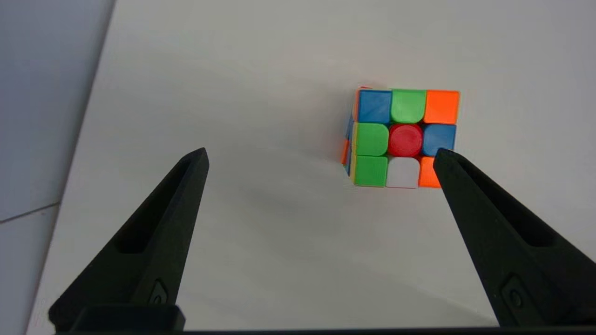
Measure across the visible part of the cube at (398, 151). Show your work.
True size: about 5.5 cm
Opposite edges: (397, 187), (402, 89)
Apparent size = sqrt((402 - 397)^2 + (187 - 89)^2) = 98 px
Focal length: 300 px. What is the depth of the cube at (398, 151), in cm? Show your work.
Distance from the camera = focal length * true size / apparent size = 300 * 5.5 / 98 = 16.8 cm
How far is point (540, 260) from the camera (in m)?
0.069
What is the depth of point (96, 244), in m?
0.254
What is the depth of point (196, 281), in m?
0.254
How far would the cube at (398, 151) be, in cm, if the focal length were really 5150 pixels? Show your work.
Distance from the camera = focal length * true size / apparent size = 5150 * 5.5 / 98 = 289.0 cm
